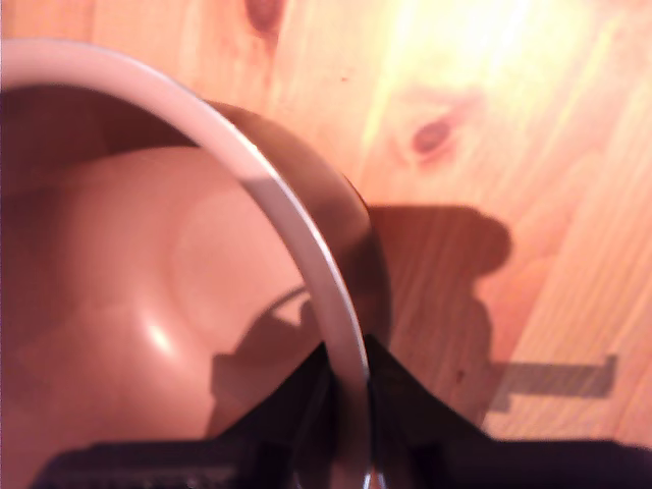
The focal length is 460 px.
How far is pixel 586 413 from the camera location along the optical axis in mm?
206

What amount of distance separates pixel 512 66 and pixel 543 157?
3.7 cm

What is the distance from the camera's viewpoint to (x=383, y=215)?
0.684 ft

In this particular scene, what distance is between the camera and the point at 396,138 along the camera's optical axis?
19.9 centimetres

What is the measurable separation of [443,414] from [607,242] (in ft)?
0.452

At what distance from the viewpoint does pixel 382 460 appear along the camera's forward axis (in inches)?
3.87

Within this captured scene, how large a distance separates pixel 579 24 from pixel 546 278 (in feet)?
0.324

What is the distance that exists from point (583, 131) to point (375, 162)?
82 mm

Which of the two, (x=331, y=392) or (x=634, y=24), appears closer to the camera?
(x=331, y=392)

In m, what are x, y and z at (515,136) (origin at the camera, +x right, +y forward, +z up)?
(0.075, 0.185, 0.043)

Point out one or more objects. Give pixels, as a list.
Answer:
- pot (154, 305)

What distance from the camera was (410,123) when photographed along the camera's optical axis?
196 millimetres

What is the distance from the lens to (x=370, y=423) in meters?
0.110

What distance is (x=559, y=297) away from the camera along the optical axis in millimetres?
196

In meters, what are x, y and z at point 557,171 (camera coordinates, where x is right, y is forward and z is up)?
(0.091, 0.185, 0.028)

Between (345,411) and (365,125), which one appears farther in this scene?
(365,125)

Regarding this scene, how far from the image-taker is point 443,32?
184 millimetres
